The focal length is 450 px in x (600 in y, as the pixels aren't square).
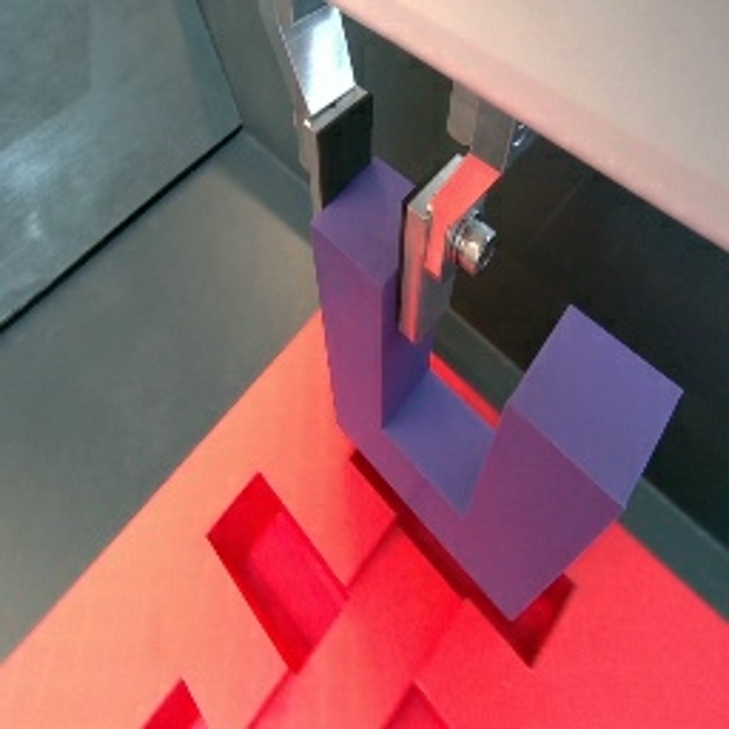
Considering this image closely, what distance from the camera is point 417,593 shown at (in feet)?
0.654

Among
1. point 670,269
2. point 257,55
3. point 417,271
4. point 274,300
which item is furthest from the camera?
point 257,55

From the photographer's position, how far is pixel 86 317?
34.8 cm

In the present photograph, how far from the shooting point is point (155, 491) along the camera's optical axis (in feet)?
0.924

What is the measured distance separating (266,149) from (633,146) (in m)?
0.391

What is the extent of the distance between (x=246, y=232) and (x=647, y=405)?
0.322 m

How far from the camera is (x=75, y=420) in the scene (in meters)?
0.309

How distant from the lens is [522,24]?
66 mm

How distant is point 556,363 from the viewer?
114mm

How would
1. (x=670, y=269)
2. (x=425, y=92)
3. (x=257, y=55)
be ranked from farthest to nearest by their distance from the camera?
(x=257, y=55), (x=425, y=92), (x=670, y=269)

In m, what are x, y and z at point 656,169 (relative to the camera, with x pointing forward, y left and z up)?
(0.062, -0.042, 0.021)

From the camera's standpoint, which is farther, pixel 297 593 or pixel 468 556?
pixel 297 593

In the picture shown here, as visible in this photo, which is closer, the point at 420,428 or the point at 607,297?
the point at 420,428

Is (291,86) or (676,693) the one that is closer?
(291,86)

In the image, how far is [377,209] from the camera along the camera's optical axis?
14.0cm

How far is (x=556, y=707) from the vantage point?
170mm

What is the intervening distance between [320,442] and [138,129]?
300mm

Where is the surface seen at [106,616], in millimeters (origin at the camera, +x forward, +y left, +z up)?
(200, 113, -86)

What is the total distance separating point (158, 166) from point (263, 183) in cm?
9.5

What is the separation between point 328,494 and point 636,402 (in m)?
0.140

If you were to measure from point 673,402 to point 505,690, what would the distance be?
11.2 cm

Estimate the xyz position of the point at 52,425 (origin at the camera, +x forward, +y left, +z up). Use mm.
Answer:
(309, 213, -32)

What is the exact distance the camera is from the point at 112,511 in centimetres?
27.8
